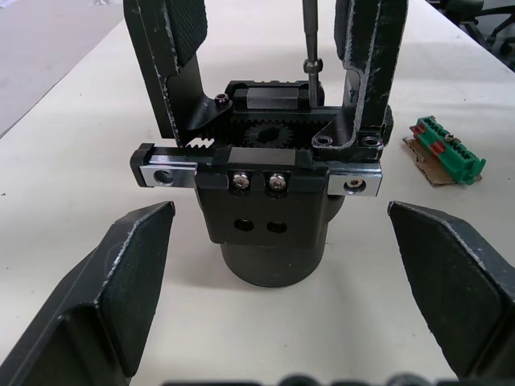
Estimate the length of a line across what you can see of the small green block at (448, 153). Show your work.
Physical size ≈ 4.8 cm
Endpoints: (414, 125), (477, 177)
Size in the image = √((477 - 414)² + (177 - 125)²) = 82 px
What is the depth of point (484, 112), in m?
0.22
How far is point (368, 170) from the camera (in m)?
0.09
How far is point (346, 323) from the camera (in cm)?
12.0
